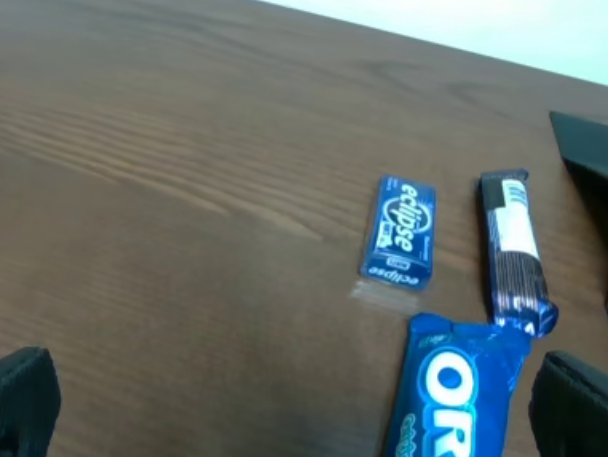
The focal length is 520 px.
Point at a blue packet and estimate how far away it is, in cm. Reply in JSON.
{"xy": [463, 358], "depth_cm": 23.4}
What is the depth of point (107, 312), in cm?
26.5
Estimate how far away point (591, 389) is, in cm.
7.8
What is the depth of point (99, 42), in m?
0.469
